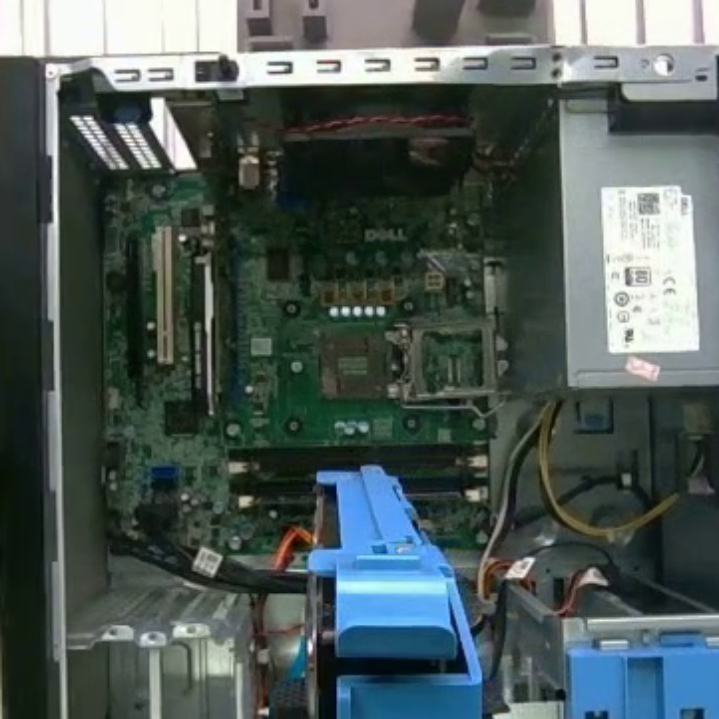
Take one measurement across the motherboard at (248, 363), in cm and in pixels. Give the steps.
Physical size ≈ 24.7 cm
Edge pixels: (106, 363), (502, 363)
Size in the image = 502 - 106 = 396 px
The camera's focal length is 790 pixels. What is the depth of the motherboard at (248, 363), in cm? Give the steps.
Depth = focal length × physical size / size in the image = 790 × 24.7 / 396 = 49.3 cm
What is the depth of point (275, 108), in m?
0.37
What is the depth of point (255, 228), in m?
0.51
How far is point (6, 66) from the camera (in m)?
0.35
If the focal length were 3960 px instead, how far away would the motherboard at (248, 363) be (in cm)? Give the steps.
Depth = focal length × physical size / size in the image = 3960 × 24.7 / 396 = 247.0 cm
